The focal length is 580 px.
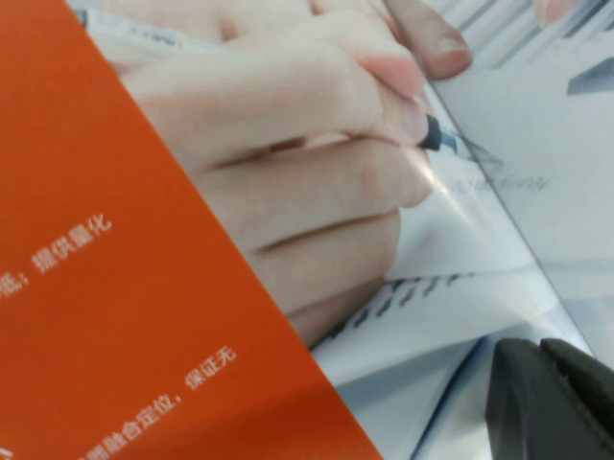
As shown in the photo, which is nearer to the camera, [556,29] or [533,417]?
[533,417]

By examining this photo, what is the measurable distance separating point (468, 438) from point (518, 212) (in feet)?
0.149

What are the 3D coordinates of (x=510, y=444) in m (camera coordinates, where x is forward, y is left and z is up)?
(0.098, -0.035, -0.035)

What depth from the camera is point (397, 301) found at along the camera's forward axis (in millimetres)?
108

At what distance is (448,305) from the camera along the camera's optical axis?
111mm

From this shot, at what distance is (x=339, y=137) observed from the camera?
0.101 metres

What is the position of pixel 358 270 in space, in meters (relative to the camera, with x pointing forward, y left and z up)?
(0.104, -0.010, -0.006)

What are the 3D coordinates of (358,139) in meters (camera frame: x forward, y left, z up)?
(0.103, -0.010, 0.017)

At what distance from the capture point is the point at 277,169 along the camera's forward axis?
9.6 centimetres

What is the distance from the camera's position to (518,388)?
0.299 ft

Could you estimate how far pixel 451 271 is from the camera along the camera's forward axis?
111 mm

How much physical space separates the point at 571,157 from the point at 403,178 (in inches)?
1.38

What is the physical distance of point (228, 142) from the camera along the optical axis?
0.090m

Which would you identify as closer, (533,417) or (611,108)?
(533,417)

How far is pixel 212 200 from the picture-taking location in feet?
0.294

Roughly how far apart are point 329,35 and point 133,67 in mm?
34

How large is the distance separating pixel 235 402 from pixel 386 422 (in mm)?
37

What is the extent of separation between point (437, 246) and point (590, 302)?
1.37 inches

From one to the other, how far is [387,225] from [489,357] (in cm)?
3.4

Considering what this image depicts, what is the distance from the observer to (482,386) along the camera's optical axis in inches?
4.50
